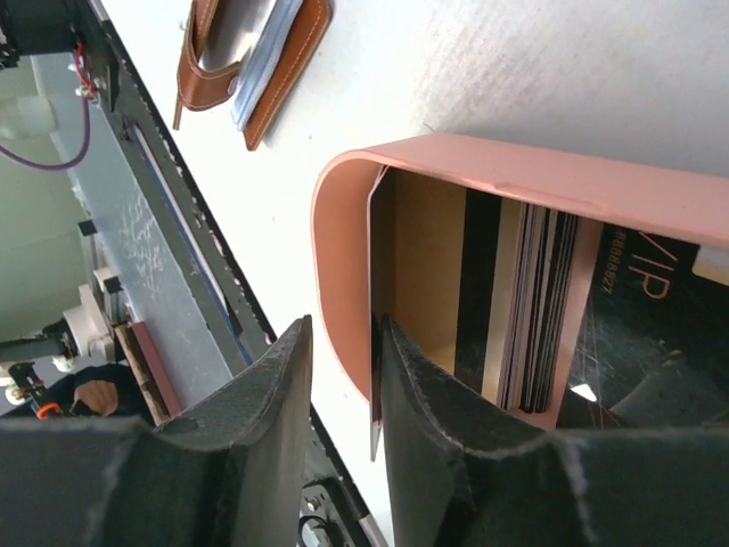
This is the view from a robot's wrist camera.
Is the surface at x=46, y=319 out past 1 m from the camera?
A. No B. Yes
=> B
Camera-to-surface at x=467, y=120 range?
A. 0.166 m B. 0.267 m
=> A
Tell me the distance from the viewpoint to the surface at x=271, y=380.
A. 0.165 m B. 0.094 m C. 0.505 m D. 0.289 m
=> B
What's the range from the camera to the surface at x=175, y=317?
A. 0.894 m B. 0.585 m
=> B
